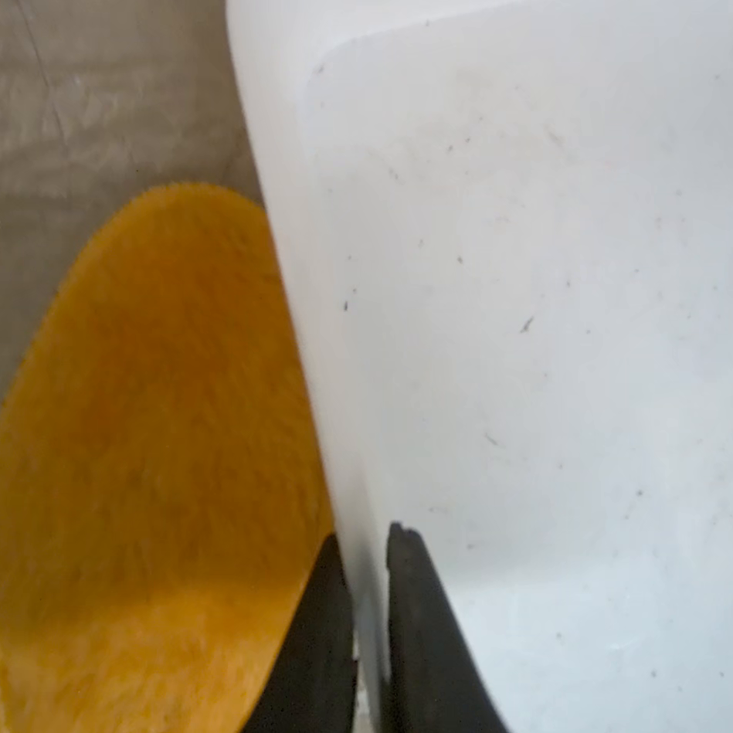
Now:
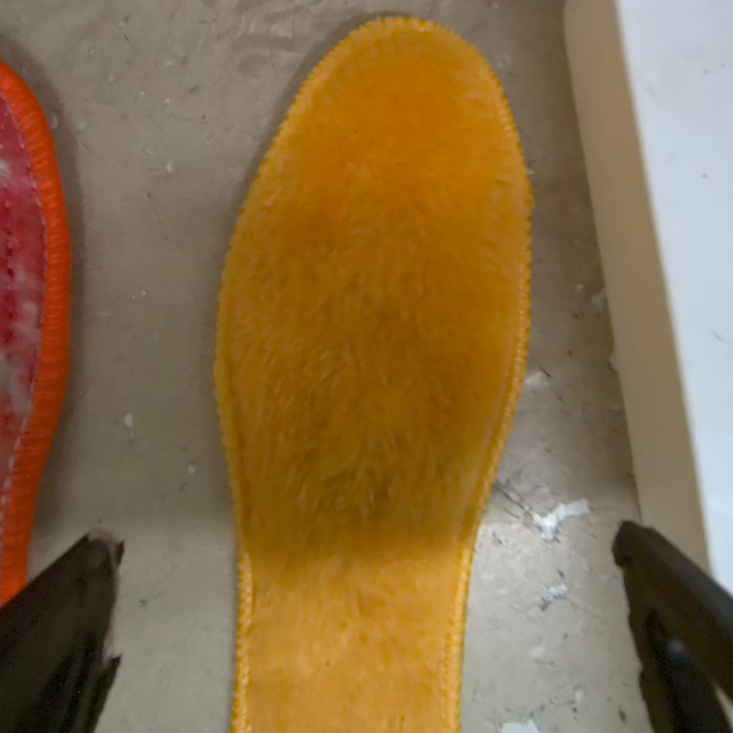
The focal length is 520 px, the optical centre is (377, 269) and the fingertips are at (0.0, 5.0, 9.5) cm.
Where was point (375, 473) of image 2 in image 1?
[165, 687]
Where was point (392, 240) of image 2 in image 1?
[179, 429]
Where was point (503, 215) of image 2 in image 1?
[299, 397]
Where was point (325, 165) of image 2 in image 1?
[101, 349]
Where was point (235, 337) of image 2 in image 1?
out of view
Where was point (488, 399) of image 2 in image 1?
[288, 597]
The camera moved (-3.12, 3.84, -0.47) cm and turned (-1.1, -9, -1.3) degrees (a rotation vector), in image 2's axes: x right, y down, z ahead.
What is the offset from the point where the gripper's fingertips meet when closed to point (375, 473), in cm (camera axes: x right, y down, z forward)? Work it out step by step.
Same point in image 1: (165, 687)
Lens distortion: small
With the camera's turn undone = (165, 687) rotated by (1.1, 9, 1.3) degrees = (249, 647)
Shift in y = 647 - 473 = 174 px
Pixels from centre = 647 - 269 = 378 px
Depth = (focal length × move down - pixels from centre × move ahead) / shift = (520 × 3.84 - 378 × (-0.47)) / 174 = (1996.8 - (-177.66)) / 174 = 2174.46 / 174 = 12.5 cm
Right of the camera ≈ 0.0 cm
Down from the camera ≈ 4.6 cm
Offset = (right, down, depth) - fingertips = (0.0, 4.6, 12.5) - (0.0, 5.0, 9.5) = (0.0, -0.4, 3.0) cm
Between the fingers? no
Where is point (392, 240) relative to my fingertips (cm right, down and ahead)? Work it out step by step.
Same point in image 1: (179, 429)
Lens distortion: small
With the camera's turn undone = (179, 429) rotated by (1.1, 9, 1.3) degrees = (266, 408)
Shift in y = 408 - 240 = 168 px
Pixels from centre = 408 - 269 = 139 px
Depth = (focal length × move down - pixels from centre × move ahead) / shift = (520 × 3.84 - 139 × (-0.47)) / 168 = (1996.8 - (-65.33)) / 168 = 2062.13 / 168 = 12.3 cm
Right of the camera = (x - centre x) × depth / focal length = (392 - 377) × 12.3 / 520 = 0.4 cm
Down from the camera = (y - centre y) × depth / focal length = (240 - 269) × 12.3 / 520 = -0.7 cm
Offset = (right, down, depth) - fingertips = (0.4, -0.7, 12.3) - (0.0, 5.0, 9.5) = (0.4, -5.7, 2.8) cm
Between the fingers? no
